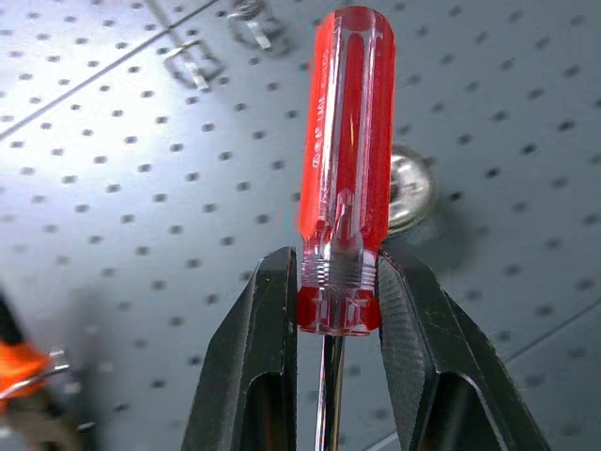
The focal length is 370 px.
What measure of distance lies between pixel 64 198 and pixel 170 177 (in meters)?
0.081

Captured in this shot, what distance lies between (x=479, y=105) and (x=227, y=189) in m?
0.161

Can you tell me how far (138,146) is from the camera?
252mm

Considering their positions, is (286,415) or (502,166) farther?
(502,166)

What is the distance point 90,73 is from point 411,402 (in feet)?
1.034

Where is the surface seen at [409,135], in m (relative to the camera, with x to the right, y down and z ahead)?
(0.065, -0.053, 0.220)

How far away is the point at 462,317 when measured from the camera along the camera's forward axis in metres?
0.069

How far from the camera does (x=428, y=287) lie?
0.076 metres

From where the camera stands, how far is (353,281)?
92mm

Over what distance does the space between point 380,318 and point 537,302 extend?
14.3 centimetres

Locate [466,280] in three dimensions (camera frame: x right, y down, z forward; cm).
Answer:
(8.8, 3.0, 19.7)

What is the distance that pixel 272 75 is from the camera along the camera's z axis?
251 mm

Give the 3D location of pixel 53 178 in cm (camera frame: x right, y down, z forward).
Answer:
(-17.5, -3.3, 25.8)

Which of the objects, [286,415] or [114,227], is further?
[114,227]

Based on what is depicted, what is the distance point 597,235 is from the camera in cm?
19.4

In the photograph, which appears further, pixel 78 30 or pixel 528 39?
pixel 78 30

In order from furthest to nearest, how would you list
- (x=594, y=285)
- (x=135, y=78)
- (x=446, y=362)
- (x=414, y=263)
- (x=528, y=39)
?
(x=135, y=78)
(x=528, y=39)
(x=594, y=285)
(x=414, y=263)
(x=446, y=362)

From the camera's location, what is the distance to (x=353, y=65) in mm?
107

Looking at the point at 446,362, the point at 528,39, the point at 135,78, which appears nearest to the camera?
the point at 446,362

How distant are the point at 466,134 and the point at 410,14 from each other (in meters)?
0.093

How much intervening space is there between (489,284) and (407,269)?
13.8 cm

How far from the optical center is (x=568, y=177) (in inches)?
7.99

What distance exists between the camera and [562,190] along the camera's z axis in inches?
7.94
